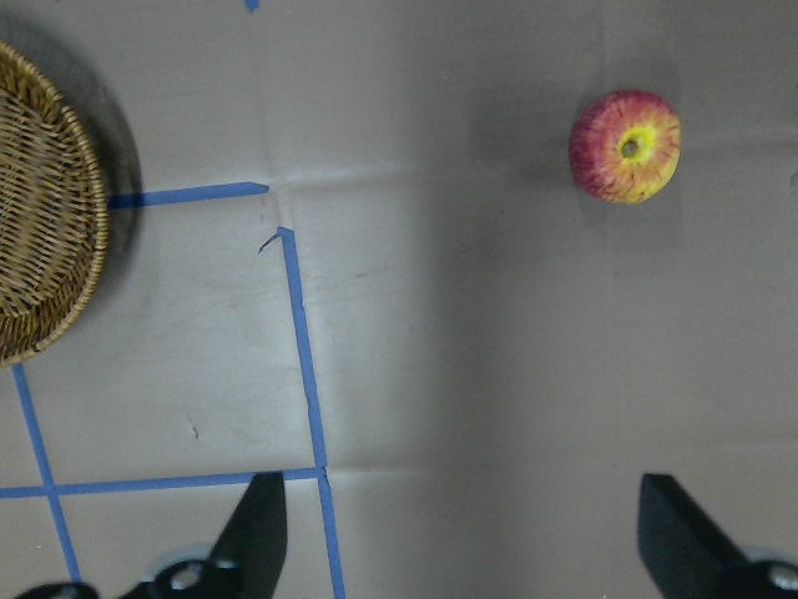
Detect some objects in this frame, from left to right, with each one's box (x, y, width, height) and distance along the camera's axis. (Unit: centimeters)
- brown wicker basket: [0, 41, 108, 326], 42.6 cm
- red apple: [569, 90, 112, 115], 34.6 cm

